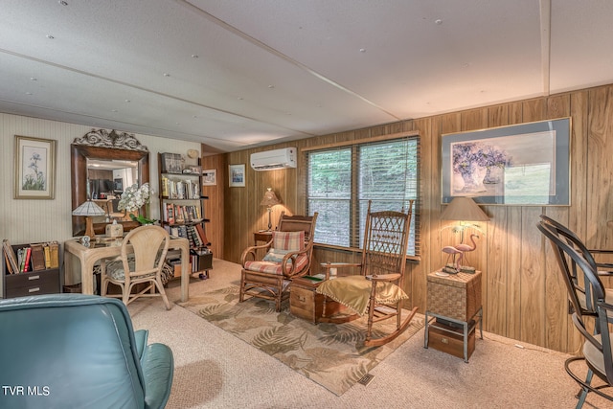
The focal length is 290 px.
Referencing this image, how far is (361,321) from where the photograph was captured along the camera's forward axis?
314 centimetres

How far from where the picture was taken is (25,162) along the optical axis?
348 centimetres

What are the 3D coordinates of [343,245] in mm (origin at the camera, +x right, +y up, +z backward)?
(533, -595, -4172)

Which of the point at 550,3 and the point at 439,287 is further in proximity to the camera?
the point at 439,287

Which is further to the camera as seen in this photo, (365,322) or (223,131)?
(223,131)

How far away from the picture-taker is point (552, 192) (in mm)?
2613

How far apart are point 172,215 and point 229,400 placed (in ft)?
11.1

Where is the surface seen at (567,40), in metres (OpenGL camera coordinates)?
(1.56, 0.98, -1.73)

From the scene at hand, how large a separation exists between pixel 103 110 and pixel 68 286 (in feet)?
7.67

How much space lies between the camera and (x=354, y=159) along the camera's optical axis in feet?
13.2

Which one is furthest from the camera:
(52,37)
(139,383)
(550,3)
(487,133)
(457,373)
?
(487,133)

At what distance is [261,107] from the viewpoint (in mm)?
3096

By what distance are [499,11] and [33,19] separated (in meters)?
2.47

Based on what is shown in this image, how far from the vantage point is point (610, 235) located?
2.41 meters

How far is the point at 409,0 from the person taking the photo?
54.8 inches

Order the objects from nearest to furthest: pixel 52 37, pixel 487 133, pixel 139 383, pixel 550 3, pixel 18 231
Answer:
1. pixel 139 383
2. pixel 550 3
3. pixel 52 37
4. pixel 487 133
5. pixel 18 231

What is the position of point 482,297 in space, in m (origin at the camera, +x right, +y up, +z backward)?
(1.83, -0.97, -3.00)

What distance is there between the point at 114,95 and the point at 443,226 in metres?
3.64

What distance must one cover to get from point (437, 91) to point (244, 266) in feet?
9.52

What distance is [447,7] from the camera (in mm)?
1441

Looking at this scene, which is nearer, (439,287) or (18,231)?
(439,287)

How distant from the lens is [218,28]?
1.64 meters

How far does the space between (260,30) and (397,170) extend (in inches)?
98.3
